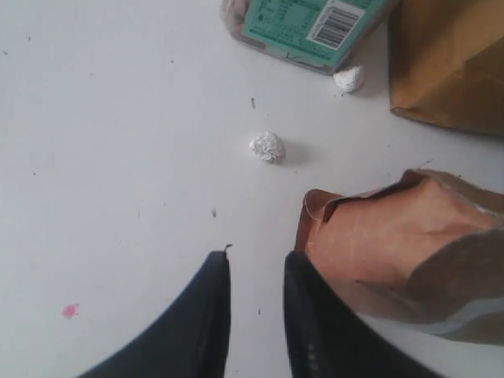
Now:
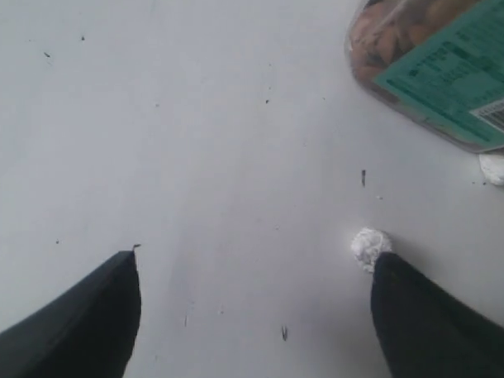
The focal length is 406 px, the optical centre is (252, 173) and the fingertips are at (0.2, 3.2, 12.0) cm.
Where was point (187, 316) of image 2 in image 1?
[139, 210]
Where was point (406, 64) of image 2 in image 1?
[253, 12]
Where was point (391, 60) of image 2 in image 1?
[244, 13]
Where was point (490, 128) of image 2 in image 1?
[324, 48]
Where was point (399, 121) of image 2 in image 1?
[271, 61]
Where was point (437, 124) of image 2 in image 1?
[295, 56]
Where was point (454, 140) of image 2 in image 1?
[312, 67]
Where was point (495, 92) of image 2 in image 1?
[309, 17]
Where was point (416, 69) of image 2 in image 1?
[260, 14]
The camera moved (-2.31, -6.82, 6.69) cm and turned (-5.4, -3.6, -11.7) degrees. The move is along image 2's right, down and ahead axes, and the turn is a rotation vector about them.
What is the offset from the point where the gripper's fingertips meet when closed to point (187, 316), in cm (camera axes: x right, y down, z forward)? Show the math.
Match in image 1: (139, 210)
Lens distortion: small
Corrected for the turn = (139, 210) rotated by (5.4, 3.6, 11.7) degrees = (165, 151)
Disparity in y = 151 - 316 = -165 px
Pixels from centre = 151 - 173 = -22 px
Depth = (focal length * move down - pixels from centre * move ahead) / disparity = (406 * (-6.82) - (-22) * 6.69) / (-165) = (-2768.92 - (-147.18)) / (-165) = -2621.74 / (-165) = 15.9 cm
Right of the camera = (x - centre x) * depth / focal length = (187 - 252) * 15.9 / 406 = -2.5 cm
Down from the camera = (y - centre y) * depth / focal length = (316 - 173) * 15.9 / 406 = 5.6 cm
From the fingertips = (right, down, depth) - fingertips = (-2.5, 5.6, 15.9) - (0.2, 3.2, 12.0) = (-2.7, 2.4, 3.9) cm
Between the fingers? no
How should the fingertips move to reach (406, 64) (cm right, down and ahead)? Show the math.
Match in image 1: (253, 12)
Lens distortion: small
Corrected for the turn = (253, 12) rotated by (5.4, 3.6, 11.7) degrees = (317, -28)
Disparity in y = -28 - 64 = -92 px
Pixels from centre = -28 - 173 = -201 px
Depth = (focal length * move down - pixels from centre * move ahead) / disparity = (406 * (-6.82) - (-201) * 6.69) / (-92) = (-2768.92 - (-1344.69)) / (-92) = -1424.23 / (-92) = 15.5 cm
Right of the camera = (x - centre x) * depth / focal length = (406 - 252) * 15.5 / 406 = 5.9 cm
Down from the camera = (y - centre y) * depth / focal length = (64 - 173) * 15.5 / 406 = -4.2 cm
From the fingertips = (right, down, depth) - fingertips = (5.9, -4.2, 15.5) - (0.2, 3.2, 12.0) = (5.7, -7.4, 3.5) cm
Between the fingers? no
